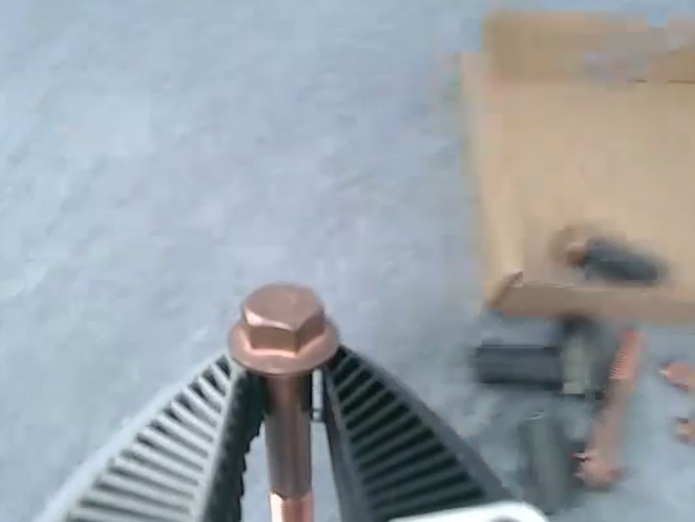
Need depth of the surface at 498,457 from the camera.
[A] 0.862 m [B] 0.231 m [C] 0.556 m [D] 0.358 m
B
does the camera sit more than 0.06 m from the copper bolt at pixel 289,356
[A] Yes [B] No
A
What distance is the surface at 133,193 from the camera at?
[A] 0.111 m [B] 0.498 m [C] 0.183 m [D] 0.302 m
D
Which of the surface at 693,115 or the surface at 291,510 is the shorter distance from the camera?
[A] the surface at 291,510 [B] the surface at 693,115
A
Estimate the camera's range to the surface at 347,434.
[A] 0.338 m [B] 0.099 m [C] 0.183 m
B
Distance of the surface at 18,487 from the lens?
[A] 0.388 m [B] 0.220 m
B
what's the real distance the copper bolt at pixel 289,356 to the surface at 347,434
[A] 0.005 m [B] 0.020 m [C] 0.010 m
B
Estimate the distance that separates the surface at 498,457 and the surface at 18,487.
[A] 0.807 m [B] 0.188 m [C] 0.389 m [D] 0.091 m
B
